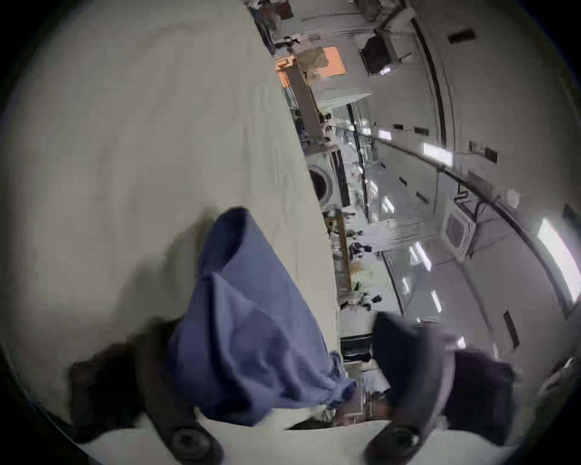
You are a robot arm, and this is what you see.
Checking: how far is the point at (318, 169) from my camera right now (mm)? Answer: The point at (318, 169) sits about 1448 millimetres away.
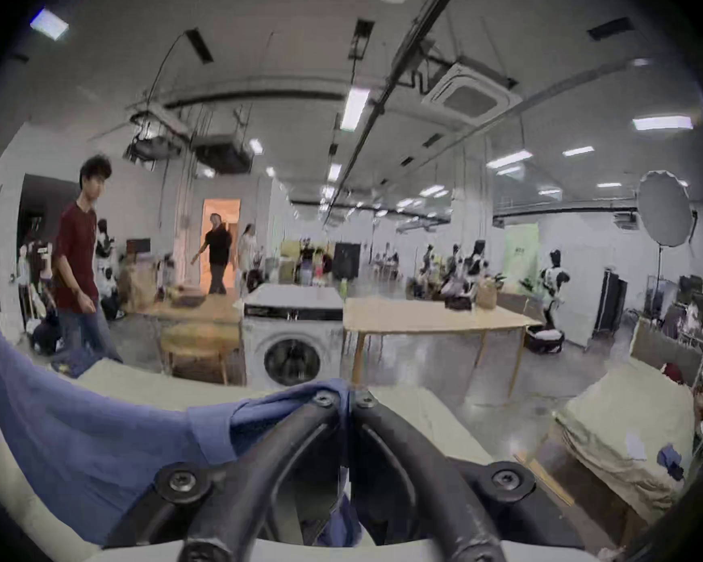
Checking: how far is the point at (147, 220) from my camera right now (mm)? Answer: The point at (147, 220) sits about 4048 millimetres away.
